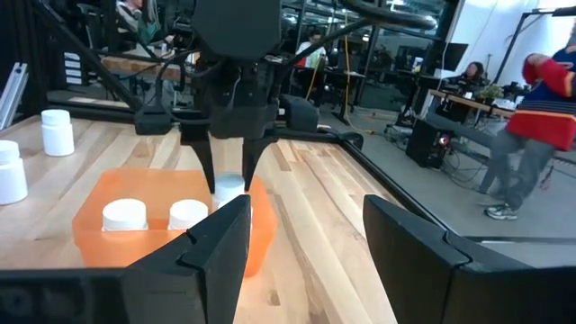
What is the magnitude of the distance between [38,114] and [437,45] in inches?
160.23

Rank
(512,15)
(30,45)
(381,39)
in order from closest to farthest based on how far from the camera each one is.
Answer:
(30,45) < (512,15) < (381,39)

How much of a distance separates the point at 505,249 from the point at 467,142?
148.3cm

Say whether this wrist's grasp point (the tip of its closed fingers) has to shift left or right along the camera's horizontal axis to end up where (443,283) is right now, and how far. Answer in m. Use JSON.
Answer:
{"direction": "right", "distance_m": 0.023}

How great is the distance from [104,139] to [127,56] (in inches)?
48.89

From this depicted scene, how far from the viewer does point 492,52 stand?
139.17 inches

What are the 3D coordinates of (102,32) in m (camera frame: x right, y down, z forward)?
(-1.019, -0.715, 1.612)

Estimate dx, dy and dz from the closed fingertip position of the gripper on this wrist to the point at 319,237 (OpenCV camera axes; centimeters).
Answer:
(3.6, 8.6, 29.6)

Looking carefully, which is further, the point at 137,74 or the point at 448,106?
the point at 448,106

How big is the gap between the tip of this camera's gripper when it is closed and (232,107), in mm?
156

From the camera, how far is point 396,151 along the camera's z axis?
12.752ft

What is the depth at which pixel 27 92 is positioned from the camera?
61.2 cm

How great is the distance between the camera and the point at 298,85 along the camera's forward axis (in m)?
3.79

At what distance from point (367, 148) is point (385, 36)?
168.0 centimetres

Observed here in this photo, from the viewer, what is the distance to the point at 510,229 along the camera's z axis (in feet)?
7.94

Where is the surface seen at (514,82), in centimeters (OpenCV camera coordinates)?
(268.3, -92.7, 339.8)

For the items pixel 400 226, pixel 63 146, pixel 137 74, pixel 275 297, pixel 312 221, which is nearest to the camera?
pixel 400 226

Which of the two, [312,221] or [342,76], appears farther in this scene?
[342,76]

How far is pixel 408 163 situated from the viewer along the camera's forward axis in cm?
353.7

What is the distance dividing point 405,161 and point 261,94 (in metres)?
3.62

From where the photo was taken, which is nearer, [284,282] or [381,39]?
[284,282]

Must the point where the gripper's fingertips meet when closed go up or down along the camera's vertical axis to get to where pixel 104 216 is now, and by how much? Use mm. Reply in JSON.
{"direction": "down", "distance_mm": 30}

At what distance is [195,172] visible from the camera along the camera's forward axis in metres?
0.38

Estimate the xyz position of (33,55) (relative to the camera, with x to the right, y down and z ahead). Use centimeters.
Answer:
(-51.9, -21.9, 59.8)

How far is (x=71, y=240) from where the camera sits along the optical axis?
31.9cm

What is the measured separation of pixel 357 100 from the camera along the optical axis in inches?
176.04

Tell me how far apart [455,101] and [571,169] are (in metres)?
2.52
